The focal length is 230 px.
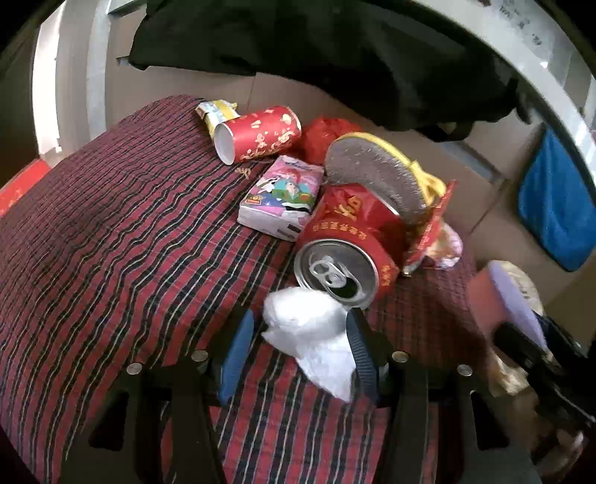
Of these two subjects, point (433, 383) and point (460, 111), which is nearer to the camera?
point (433, 383)

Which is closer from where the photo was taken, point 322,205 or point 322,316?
point 322,316

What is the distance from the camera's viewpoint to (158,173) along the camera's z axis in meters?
0.197

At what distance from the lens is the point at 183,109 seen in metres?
0.283

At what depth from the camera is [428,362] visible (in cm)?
14.4

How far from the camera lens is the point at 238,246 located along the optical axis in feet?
0.547

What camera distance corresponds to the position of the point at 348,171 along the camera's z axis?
0.602 ft

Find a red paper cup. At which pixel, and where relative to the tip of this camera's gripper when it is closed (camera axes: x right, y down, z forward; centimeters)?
(257, 132), offset (-4.3, -15.9, 8.3)

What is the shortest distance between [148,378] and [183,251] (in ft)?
0.338

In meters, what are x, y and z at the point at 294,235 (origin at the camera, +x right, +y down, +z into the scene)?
(-0.003, -0.012, 0.175)

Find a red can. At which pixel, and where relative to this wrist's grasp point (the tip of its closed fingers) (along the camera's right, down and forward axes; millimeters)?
(350, 257), offset (28, -32, -8)

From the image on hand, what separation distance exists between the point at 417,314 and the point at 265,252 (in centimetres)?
13.7

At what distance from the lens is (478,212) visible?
29.5cm

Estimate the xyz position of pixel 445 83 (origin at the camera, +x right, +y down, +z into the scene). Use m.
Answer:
(0.178, -0.204, 0.177)

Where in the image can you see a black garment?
(335, 48)

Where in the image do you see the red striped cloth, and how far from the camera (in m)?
(112, 242), 0.133 m

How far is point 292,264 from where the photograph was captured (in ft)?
0.557

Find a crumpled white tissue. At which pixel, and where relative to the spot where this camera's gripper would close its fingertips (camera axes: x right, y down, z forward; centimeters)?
(313,335), offset (0.8, 0.9, -1.6)

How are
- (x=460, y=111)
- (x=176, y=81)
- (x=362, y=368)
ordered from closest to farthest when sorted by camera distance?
(x=362, y=368) → (x=460, y=111) → (x=176, y=81)

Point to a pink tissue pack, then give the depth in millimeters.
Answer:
(283, 197), 175 millimeters

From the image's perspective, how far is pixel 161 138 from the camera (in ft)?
0.790

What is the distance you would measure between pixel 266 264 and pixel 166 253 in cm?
7.3
